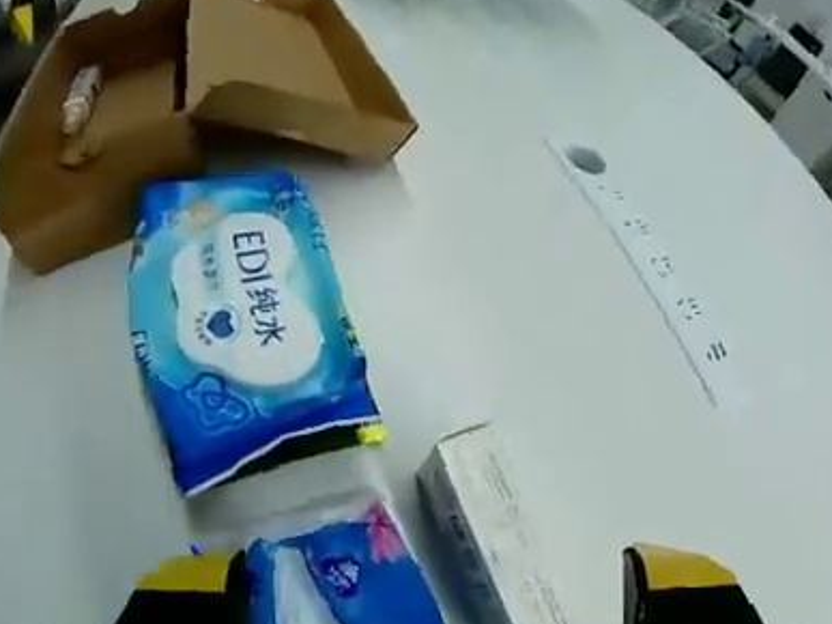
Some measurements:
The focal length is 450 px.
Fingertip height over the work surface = 10 cm
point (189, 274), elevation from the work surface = 4 cm
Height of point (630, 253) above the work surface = 0 cm
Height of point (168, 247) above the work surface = 4 cm
